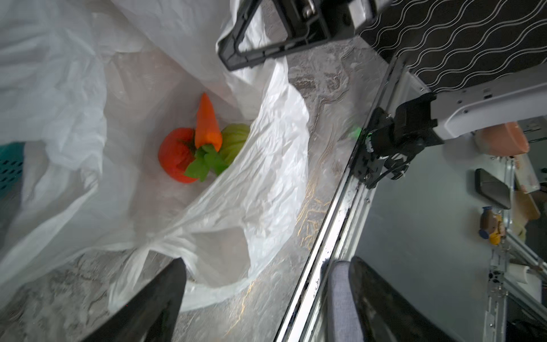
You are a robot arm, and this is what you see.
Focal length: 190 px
The surface at (x=465, y=303) and the surface at (x=250, y=309) are 54.1 centimeters apart.
The surface at (x=491, y=202) lies at roughly 58.1 centimeters from the camera.
Seen from the camera, the surface at (x=72, y=277) lies at a depth of 25.5 centimeters.
The real-world distance between the surface at (x=335, y=328) and the surface at (x=71, y=276) is approximately 40.2 centimeters.
The surface at (x=162, y=275) has a depth from the camera of 7.9 centimeters.
